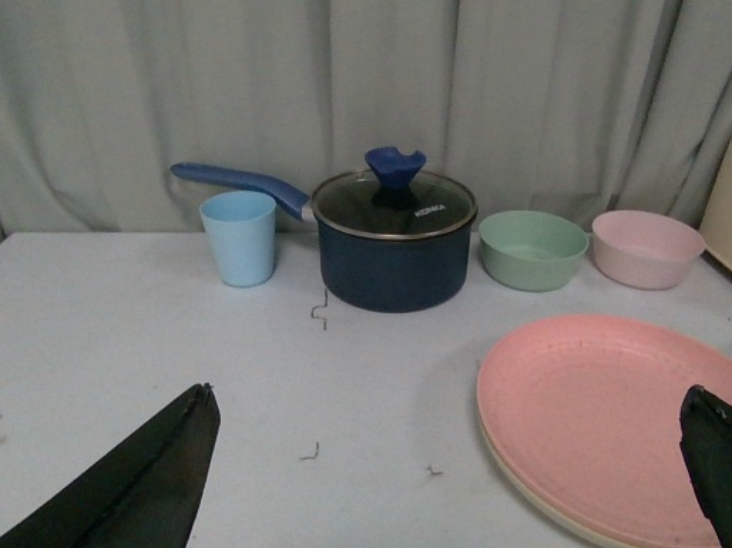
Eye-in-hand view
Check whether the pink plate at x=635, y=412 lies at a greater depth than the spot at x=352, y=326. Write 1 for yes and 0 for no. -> 0
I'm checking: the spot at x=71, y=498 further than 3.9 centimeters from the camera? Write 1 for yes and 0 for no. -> 1
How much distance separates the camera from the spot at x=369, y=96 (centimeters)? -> 58.5
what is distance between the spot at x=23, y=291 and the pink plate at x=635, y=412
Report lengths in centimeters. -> 59.9
